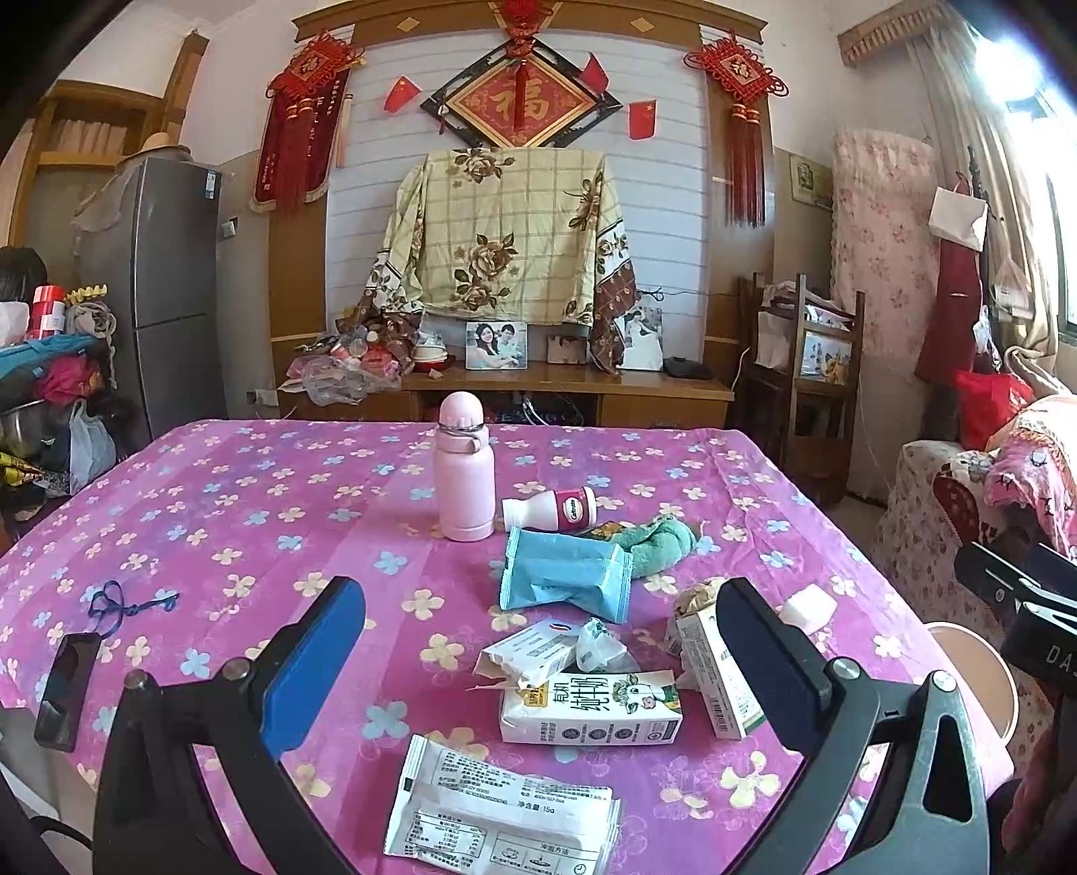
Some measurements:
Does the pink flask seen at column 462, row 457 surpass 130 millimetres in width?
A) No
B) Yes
A) No
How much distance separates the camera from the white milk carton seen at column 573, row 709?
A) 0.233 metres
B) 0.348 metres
A) 0.233 metres
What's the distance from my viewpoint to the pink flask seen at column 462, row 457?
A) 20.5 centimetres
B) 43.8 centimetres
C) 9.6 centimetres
B) 43.8 centimetres
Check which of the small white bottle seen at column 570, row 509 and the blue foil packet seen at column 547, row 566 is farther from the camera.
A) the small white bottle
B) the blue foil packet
A) the small white bottle
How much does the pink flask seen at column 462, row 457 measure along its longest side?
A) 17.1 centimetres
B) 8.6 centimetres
A) 17.1 centimetres
